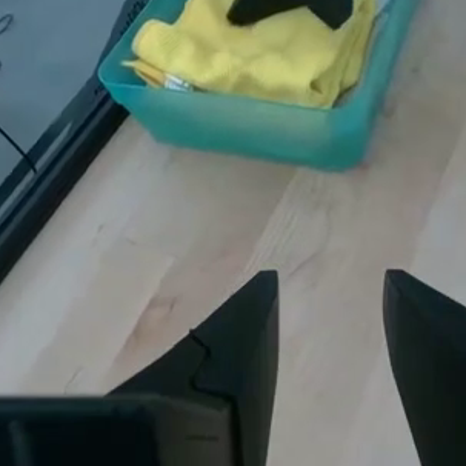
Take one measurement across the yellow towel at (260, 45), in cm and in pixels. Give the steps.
True size ≈ 16.1 cm
Edge pixels: (134, 43), (367, 48)
Size in the image = sqrt((367 - 134)^2 + (48 - 43)^2) = 233 px
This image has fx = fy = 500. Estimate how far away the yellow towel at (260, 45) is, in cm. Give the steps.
Depth = focal length * true size / size in the image = 500 * 16.1 / 233 = 34.5 cm
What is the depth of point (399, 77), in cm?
36.8
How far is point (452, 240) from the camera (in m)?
0.29
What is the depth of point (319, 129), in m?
0.30
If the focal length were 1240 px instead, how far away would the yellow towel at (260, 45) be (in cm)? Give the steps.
Depth = focal length * true size / size in the image = 1240 * 16.1 / 233 = 85.7 cm
